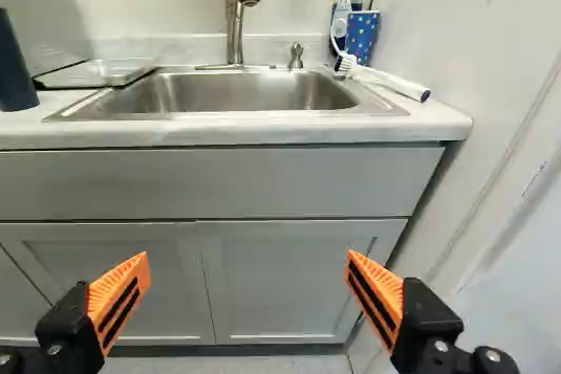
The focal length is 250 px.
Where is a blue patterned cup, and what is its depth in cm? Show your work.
Position in the image: (363, 22)
Edges: (347, 36), (375, 38)
Size in the image = √((375 - 347)² + (38 - 36)²) = 28 px
True size ≈ 7.9 cm
Distance from the camera = focal length · true size / size in the image = 250 · 7.9 / 28 = 70.5 cm
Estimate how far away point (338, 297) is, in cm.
67.0
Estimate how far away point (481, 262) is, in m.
0.38
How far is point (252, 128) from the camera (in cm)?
41.1
